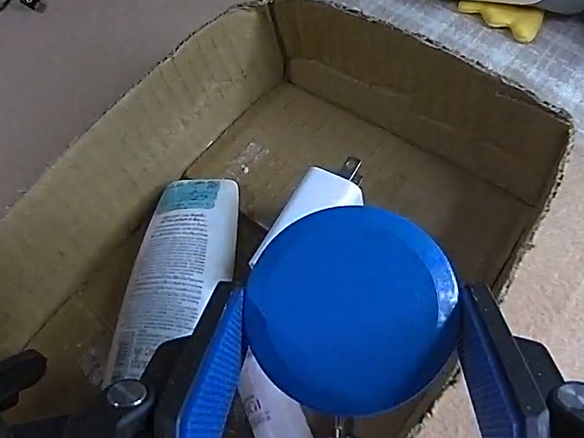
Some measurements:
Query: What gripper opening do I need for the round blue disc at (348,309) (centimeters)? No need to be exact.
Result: 5
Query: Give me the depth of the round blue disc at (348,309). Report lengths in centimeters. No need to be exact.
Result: 11
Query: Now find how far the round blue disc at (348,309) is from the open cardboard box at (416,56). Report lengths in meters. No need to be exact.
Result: 0.14
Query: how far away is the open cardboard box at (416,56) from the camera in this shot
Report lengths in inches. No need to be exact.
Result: 9
